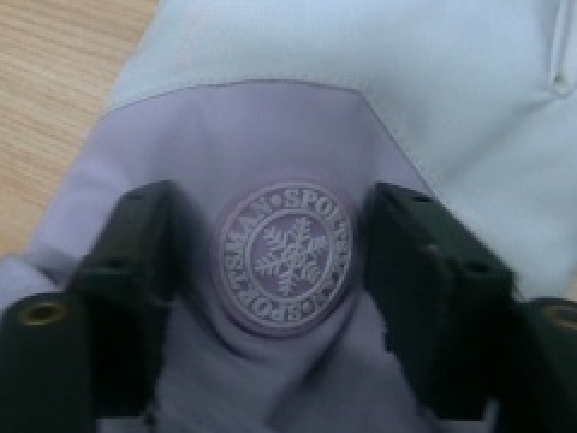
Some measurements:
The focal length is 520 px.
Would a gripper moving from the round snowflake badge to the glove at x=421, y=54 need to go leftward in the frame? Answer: No.
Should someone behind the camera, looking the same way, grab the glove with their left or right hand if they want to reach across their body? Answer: Left.
